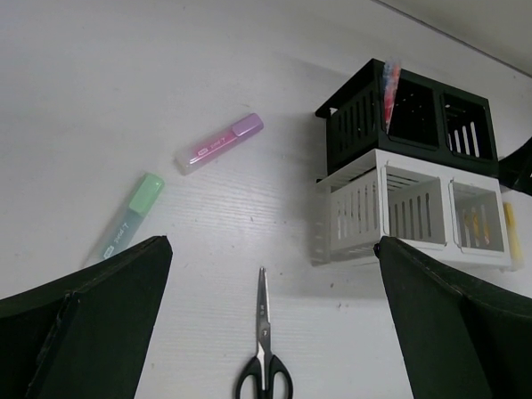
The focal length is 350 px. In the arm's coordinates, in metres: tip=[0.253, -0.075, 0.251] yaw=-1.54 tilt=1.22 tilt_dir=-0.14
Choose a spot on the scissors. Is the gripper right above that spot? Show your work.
Scissors: pixel (264, 365)
Where the gripper would land: (185, 283)
Gap right in the picture ≈ 0.087 m
Gap up in the picture ≈ -0.085 m
Picture right, in the arm's axes = (cos(yaw), sin(yaw)) = (cos(-1.54), sin(-1.54)) = (0.031, -1.000)
Picture up, in the arm's axes = (-sin(yaw), cos(yaw)) = (1.000, 0.031)
Move = gap right * picture right + gap up * picture up = 0.087 * (0.031, -1.000) + (-0.085) * (1.000, 0.031) = (-0.082, -0.090) m
Target = tip + move = (0.253, -0.075) + (-0.082, -0.090) = (0.171, -0.165) m
Distance to move = sqrt((-0.082)^2 + (-0.090)^2) = 0.122 m
Lined up (within 0.02 m)? 0.122 >= 0.02, so no
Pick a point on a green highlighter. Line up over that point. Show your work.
Green highlighter: pixel (118, 236)
Where the gripper would land: (185, 283)
Gap right in the picture ≈ -0.070 m
Gap up in the picture ≈ 0.042 m
Picture right, in the arm's axes = (cos(yaw), sin(yaw)) = (cos(-1.54), sin(-1.54)) = (0.031, -1.000)
Picture up, in the arm's axes = (-sin(yaw), cos(yaw)) = (1.000, 0.031)
Move = gap right * picture right + gap up * picture up = -0.070 * (0.031, -1.000) + 0.042 * (1.000, 0.031) = (0.040, 0.071) m
Target = tip + move = (0.253, -0.075) + (0.040, 0.071) = (0.293, -0.004) m
Distance to move = sqrt(0.040^2 + 0.071^2) = 0.081 m
Lined up before moving (within 0.02 m)? 0.081 >= 0.02, so no
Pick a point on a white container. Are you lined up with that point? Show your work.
White container: pixel (444, 209)
Where the gripper would land: (185, 283)
Gap right in the picture ≈ 0.239 m
Gap up in the picture ≈ 0.073 m
Picture right, in the arm's axes = (cos(yaw), sin(yaw)) = (cos(-1.54), sin(-1.54)) = (0.031, -1.000)
Picture up, in the arm's axes = (-sin(yaw), cos(yaw)) = (1.000, 0.031)
Move = gap right * picture right + gap up * picture up = 0.239 * (0.031, -1.000) + 0.073 * (1.000, 0.031) = (0.080, -0.237) m
Target = tip + move = (0.253, -0.075) + (0.080, -0.237) = (0.333, -0.312) m
Distance to move = sqrt(0.080^2 + (-0.237)^2) = 0.250 m
Lined up (within 0.02 m)? 0.250 >= 0.02, so no
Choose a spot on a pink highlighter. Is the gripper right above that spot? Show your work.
Pink highlighter: pixel (194, 156)
Where the gripper would land: (185, 283)
Gap right in the picture ≈ -0.003 m
Gap up in the picture ≈ 0.138 m
Picture right, in the arm's axes = (cos(yaw), sin(yaw)) = (cos(-1.54), sin(-1.54)) = (0.031, -1.000)
Picture up, in the arm's axes = (-sin(yaw), cos(yaw)) = (1.000, 0.031)
Move = gap right * picture right + gap up * picture up = -0.003 * (0.031, -1.000) + 0.138 * (1.000, 0.031) = (0.138, 0.007) m
Target = tip + move = (0.253, -0.075) + (0.138, 0.007) = (0.391, -0.068) m
Distance to move = sqrt(0.138^2 + 0.007^2) = 0.138 m
Lined up (within 0.02 m)? 0.138 >= 0.02, so no
